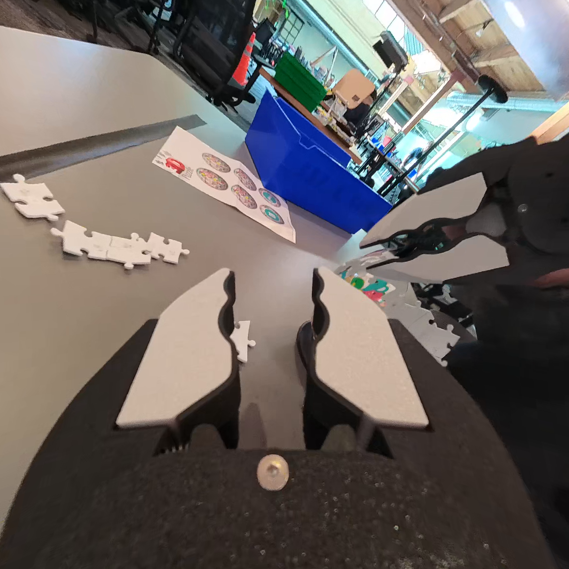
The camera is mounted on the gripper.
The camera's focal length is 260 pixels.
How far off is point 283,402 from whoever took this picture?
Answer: 7.9 inches
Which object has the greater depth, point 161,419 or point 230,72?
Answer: point 230,72
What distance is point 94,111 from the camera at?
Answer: 11.4 inches
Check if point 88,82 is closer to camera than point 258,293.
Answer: no
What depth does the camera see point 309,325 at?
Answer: 11.1 inches
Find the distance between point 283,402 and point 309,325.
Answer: 3.9 inches
